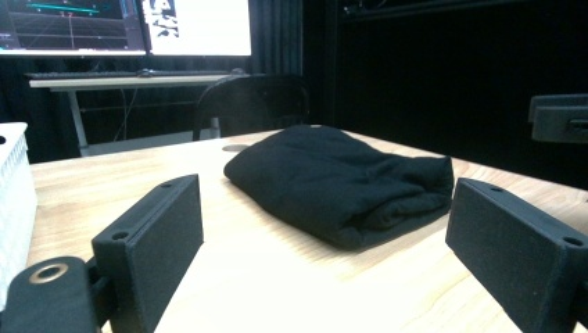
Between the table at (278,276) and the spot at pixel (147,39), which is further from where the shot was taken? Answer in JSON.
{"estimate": "spot at pixel (147,39)"}

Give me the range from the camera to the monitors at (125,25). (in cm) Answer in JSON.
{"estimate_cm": 155.8}

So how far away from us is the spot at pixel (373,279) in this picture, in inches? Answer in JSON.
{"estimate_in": 8.0}

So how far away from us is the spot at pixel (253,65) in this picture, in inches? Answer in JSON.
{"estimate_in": 77.8}

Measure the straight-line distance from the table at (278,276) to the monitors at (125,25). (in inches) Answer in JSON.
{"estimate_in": 70.9}

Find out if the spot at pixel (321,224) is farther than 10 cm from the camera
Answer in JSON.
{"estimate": true}

